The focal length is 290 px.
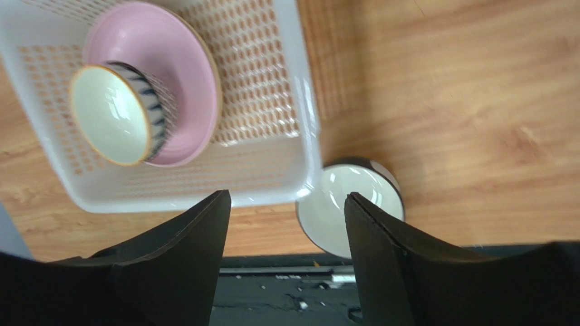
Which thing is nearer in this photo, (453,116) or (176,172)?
(453,116)

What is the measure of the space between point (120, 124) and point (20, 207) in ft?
1.793

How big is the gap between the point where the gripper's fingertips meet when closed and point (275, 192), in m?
0.133

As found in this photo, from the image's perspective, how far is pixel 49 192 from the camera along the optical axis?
0.575 meters

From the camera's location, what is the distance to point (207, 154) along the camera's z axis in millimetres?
403

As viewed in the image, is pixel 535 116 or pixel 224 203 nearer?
pixel 224 203

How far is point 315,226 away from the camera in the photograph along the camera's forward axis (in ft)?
1.068

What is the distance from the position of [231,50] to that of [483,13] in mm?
261

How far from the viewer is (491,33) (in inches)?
10.55

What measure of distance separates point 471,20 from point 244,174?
27.1 cm

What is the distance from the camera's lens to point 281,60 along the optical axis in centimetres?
33.5

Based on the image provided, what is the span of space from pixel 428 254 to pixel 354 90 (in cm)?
27.8

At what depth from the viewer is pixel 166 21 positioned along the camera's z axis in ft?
1.120

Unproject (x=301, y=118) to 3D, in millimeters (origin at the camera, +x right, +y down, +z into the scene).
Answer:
(13, -36, 247)

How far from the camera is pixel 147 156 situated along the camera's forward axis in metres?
0.303

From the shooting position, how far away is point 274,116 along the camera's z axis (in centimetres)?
36.0

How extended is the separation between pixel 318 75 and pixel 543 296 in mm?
317

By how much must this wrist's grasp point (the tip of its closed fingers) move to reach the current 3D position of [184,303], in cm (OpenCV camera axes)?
(-3.0, 2.6, -6.2)

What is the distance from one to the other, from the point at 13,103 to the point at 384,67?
63.3 cm

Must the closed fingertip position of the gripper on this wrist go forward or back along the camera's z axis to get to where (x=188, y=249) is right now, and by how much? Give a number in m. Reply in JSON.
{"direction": "back", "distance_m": 0.059}

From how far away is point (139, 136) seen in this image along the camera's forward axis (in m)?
0.292

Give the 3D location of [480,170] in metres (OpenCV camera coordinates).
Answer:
(0.207, 0.009, 0.310)

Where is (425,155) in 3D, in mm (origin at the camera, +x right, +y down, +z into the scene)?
(155, -7, 323)

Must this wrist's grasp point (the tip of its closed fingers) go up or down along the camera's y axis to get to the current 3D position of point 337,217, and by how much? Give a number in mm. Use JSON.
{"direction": "down", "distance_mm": 42}

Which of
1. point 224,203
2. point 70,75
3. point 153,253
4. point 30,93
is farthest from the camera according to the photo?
point 70,75

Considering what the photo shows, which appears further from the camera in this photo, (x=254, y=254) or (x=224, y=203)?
(x=254, y=254)

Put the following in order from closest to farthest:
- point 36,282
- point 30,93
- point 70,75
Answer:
1. point 36,282
2. point 30,93
3. point 70,75
